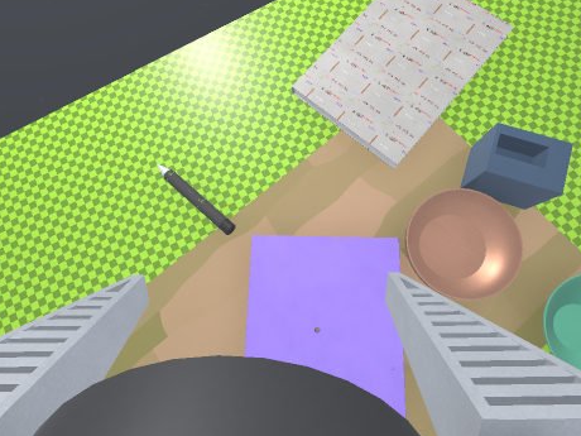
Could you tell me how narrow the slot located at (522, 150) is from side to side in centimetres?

2.4 cm

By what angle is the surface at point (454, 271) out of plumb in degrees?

90°

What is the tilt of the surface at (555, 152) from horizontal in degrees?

2°

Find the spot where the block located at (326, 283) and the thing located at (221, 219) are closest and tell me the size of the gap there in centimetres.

2.8 cm

